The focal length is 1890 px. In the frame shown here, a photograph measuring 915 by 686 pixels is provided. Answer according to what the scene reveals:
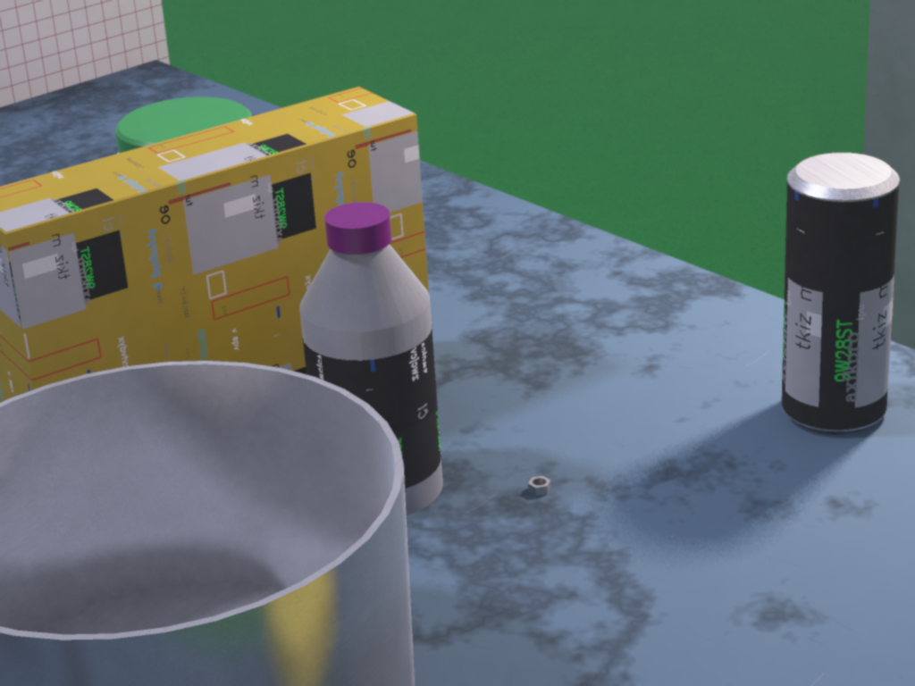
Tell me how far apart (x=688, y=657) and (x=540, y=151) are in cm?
238.7

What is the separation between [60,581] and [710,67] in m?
2.769

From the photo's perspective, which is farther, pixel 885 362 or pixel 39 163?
pixel 39 163

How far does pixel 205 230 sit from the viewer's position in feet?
2.980

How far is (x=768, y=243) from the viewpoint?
2.771 metres

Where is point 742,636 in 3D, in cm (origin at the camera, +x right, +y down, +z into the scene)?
(12.2, 12.5, 80.9)

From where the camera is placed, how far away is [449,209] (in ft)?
4.052

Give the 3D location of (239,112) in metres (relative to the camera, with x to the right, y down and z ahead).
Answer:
(-0.119, -0.125, 1.030)

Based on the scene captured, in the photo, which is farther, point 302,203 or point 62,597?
point 302,203

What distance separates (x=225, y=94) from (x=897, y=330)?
1.130 metres

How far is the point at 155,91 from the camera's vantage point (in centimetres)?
147.2

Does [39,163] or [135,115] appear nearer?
[135,115]

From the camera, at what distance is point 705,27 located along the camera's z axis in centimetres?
366.6

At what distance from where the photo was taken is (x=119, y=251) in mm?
886

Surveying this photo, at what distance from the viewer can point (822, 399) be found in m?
0.942

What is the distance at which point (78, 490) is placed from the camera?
0.825m

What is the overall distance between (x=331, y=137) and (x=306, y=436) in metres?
0.187
